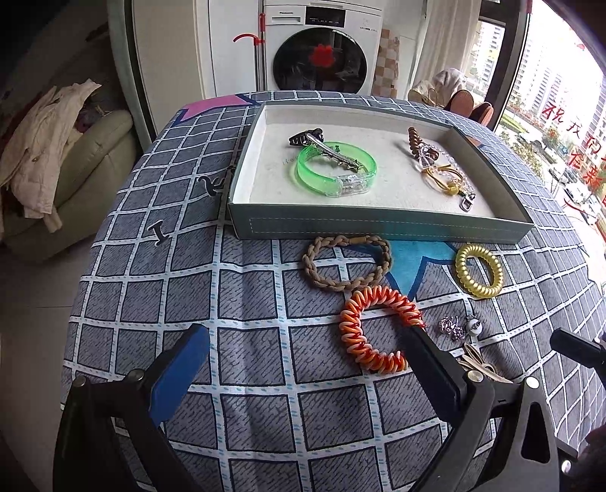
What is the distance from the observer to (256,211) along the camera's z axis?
14.3 cm

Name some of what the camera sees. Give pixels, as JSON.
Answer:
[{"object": "orange coil bracelet", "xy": [375, 329]}]

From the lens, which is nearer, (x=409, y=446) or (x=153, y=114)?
(x=409, y=446)

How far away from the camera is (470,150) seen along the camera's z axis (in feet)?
0.798

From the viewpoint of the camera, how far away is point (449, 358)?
72 millimetres

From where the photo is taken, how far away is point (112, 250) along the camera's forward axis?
0.524 ft

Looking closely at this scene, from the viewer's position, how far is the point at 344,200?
0.191 m

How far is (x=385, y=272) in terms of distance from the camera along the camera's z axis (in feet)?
0.491

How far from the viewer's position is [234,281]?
14.6 cm

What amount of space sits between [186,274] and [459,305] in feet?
0.637

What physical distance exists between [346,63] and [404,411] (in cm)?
135.8

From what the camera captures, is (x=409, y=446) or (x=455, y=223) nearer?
(x=409, y=446)

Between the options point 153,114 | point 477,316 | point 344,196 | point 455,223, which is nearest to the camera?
point 477,316

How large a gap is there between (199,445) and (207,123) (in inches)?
15.32

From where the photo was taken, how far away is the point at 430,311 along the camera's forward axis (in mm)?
140

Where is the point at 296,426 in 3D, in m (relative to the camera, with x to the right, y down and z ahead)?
(-0.005, 0.087, 0.099)

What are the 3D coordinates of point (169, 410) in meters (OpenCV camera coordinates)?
(-0.049, 0.055, 0.061)

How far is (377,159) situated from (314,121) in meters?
0.112
